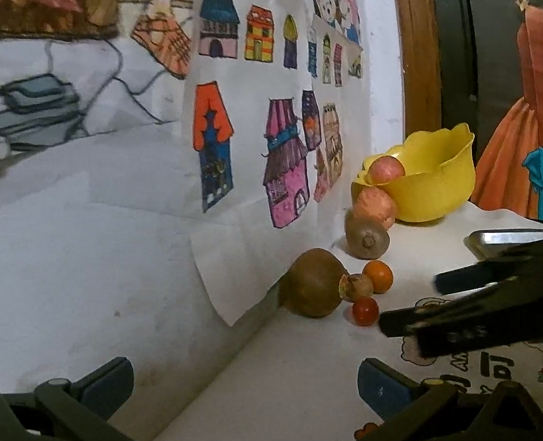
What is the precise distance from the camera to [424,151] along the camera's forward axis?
60.2 cm

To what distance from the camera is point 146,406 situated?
0.18 m

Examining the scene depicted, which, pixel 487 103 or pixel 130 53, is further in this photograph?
pixel 487 103

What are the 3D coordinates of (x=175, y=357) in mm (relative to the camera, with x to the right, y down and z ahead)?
(-59, 84, 200)

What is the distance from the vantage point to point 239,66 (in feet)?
0.76

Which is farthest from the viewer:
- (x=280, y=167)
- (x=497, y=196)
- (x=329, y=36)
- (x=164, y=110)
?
(x=497, y=196)

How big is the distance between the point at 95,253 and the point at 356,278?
0.791 ft

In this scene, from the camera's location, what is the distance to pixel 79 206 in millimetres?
136

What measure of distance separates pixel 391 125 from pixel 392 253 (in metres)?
0.36

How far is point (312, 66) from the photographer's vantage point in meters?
0.36

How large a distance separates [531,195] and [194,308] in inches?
40.34

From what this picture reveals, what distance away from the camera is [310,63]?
34.6cm

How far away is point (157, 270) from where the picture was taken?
0.18 m

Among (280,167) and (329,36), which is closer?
(280,167)

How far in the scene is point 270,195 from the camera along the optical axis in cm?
28.9

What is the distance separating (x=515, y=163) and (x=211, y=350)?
0.97 m

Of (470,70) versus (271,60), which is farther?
(470,70)

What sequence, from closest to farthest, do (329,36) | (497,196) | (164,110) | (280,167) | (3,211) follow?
(3,211) < (164,110) < (280,167) < (329,36) < (497,196)

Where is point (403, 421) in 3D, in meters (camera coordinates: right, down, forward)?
(0.034, 0.048, 0.073)

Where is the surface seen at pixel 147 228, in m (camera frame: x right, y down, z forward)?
(-0.064, 0.003, 0.175)

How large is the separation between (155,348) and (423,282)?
29.9cm

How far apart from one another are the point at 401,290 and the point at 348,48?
35.7 centimetres

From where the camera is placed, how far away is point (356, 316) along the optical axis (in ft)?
0.95
